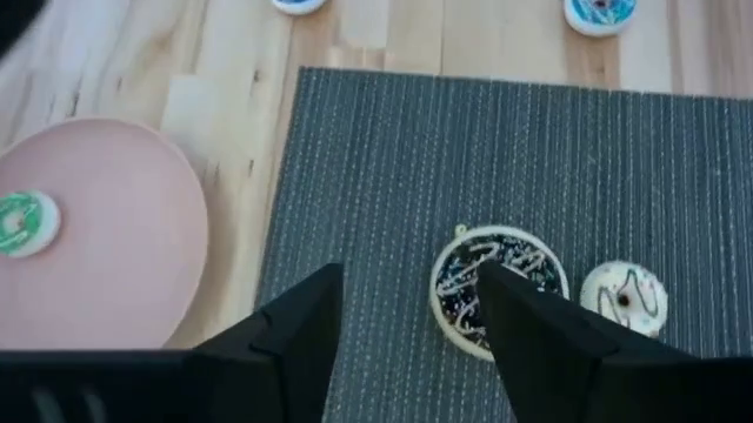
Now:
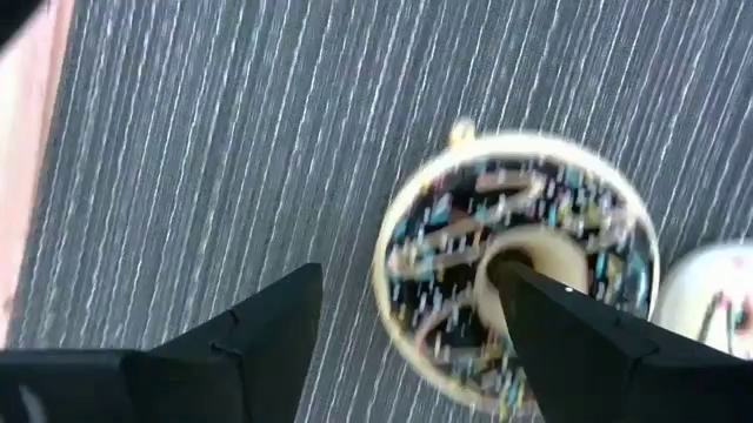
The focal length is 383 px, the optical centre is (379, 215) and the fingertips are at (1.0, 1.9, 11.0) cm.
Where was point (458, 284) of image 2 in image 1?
[470, 295]
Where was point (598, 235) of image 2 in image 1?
[529, 265]
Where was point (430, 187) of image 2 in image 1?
[450, 255]
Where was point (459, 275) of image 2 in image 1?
[470, 290]
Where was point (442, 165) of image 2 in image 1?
[454, 244]
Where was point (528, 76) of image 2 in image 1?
[488, 199]
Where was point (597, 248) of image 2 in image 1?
[529, 270]
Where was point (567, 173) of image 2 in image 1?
[508, 240]
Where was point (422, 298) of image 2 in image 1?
[456, 303]
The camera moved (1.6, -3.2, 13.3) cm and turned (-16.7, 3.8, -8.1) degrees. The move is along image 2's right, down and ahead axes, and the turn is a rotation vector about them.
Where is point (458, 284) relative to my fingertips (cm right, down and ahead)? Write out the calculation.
Same point in image 1: (470, 295)
Lens distortion: small
With the camera's turn undone = (470, 295) rotated by (16.7, -3.8, 8.1) degrees = (438, 192)
Parallax in y = 192 - 284 = -92 px
Pixels from centre = 192 - 215 = -23 px
Depth = (focal length * move down - pixels from centre * move ahead) / parallax = (383 * (-3.2) - (-23) * 13.3) / (-92) = (-1225.6 - (-305.9)) / (-92) = -919.7 / (-92) = 10.0 cm
Right of the camera = (x - centre x) * depth / focal length = (458 - 379) * 10.0 / 383 = 2.1 cm
Down from the camera = (y - centre y) * depth / focal length = (284 - 215) * 10.0 / 383 = 1.8 cm
From the fingertips = (right, down, depth) - fingertips = (2.1, 1.8, 10.0) - (1.0, 1.9, 11.0) = (1.1, -0.1, -1.0) cm
Would the fingertips close on that exact spot? yes
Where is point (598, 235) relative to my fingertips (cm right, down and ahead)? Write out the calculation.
Same point in image 1: (529, 265)
Lens distortion: small
With the camera's turn undone = (529, 265) rotated by (16.7, -3.8, 8.1) degrees = (500, 172)
Parallax in x = 500 - 598 = -98 px
Pixels from centre = 500 - 379 = 121 px
Depth = (focal length * move right - pixels from centre * move ahead) / parallax = (383 * 1.6 - 121 * 13.3) / (-98) = (612.8 - 1609.3) / (-98) = -996.5 / (-98) = 10.2 cm
Right of the camera = (x - centre x) * depth / focal length = (598 - 379) * 10.2 / 383 = 5.8 cm
Down from the camera = (y - centre y) * depth / focal length = (235 - 215) * 10.2 / 383 = 0.5 cm
From the fingertips = (right, down, depth) - fingertips = (5.8, 0.5, 10.2) - (1.0, 1.9, 11.0) = (4.8, -1.4, -0.8) cm
Would the fingertips close on that exact spot? maybe
